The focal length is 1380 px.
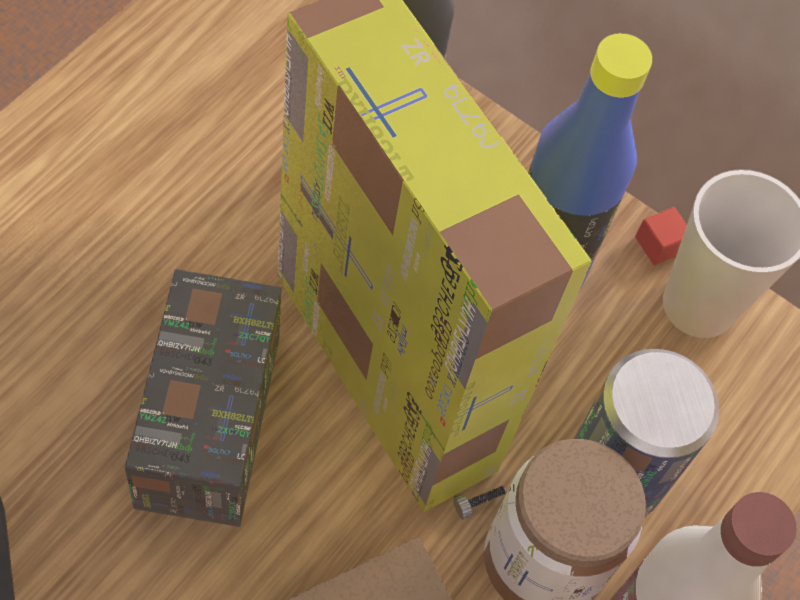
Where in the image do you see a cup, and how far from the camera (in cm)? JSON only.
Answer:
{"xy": [744, 235], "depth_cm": 90.5}

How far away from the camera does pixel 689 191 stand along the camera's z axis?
1469mm

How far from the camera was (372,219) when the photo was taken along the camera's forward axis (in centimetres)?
70.2

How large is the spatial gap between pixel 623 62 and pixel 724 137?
666 millimetres

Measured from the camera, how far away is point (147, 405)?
79.2 centimetres

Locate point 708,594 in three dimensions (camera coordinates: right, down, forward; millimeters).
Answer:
(150, 143, 670)

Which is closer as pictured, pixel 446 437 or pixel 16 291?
pixel 446 437

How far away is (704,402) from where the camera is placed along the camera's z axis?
0.772m

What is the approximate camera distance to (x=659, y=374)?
0.778 m

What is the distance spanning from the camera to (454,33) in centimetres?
153.7

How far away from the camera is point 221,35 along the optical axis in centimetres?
101.0

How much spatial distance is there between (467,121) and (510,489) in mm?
220

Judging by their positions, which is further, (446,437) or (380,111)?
(446,437)

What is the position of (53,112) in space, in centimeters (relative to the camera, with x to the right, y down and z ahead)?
(-24.2, -13.1, 96.5)

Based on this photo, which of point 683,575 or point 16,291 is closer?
point 683,575

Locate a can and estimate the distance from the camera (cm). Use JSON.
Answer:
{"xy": [654, 417], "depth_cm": 76.5}

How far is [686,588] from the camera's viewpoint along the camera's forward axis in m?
0.678

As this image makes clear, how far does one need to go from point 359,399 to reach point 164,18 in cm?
33.7

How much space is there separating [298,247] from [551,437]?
20.4 centimetres
